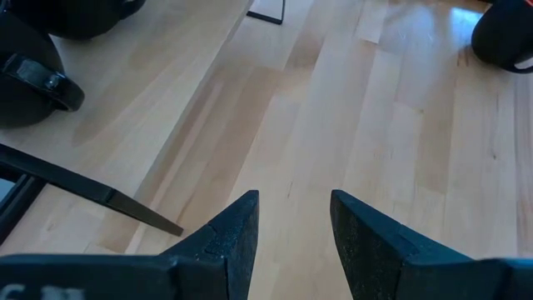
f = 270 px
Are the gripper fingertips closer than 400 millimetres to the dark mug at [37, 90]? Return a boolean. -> True
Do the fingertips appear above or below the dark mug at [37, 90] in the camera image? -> Below
